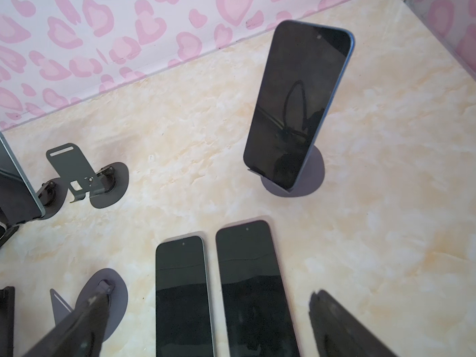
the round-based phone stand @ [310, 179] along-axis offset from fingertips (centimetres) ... 19.8
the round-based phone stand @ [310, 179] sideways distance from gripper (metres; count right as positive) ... 0.139
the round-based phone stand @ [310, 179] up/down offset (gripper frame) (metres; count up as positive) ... -0.050
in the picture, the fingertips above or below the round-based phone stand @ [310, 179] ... below
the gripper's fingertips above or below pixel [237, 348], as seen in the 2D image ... above
